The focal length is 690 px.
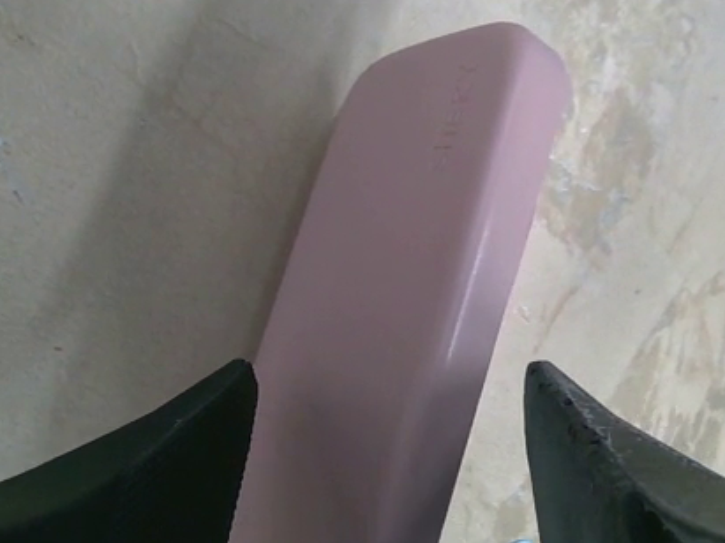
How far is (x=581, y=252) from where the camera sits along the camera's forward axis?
271 millimetres

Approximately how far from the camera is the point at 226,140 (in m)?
0.186

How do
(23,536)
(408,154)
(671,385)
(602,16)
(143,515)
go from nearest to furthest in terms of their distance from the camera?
(23,536) → (143,515) → (408,154) → (602,16) → (671,385)

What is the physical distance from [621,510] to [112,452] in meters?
0.067

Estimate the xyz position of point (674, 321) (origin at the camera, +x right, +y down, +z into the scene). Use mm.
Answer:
(148, 24, 314)

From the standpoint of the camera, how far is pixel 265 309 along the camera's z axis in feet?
0.647

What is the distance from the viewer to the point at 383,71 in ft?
0.566

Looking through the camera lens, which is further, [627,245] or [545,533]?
[627,245]

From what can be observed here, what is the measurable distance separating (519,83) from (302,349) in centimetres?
7.6

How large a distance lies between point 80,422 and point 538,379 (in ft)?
0.366

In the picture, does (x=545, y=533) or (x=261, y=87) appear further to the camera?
(x=261, y=87)

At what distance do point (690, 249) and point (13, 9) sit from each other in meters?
0.287

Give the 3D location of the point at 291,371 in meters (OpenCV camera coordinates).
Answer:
(-0.016, 0.023, 0.161)

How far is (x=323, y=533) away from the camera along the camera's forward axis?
13.3 centimetres

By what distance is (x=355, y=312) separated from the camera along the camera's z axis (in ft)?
0.486

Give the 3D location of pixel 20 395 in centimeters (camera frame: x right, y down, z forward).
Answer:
(-7.8, 2.9, 16.5)

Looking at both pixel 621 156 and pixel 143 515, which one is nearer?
pixel 143 515

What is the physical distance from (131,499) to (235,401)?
4.6 cm

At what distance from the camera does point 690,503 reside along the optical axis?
73 millimetres

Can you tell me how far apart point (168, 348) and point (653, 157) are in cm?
22.1

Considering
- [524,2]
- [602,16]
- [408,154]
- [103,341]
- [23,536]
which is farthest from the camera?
[602,16]

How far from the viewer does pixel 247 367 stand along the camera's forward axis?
0.468ft

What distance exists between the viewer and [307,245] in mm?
173
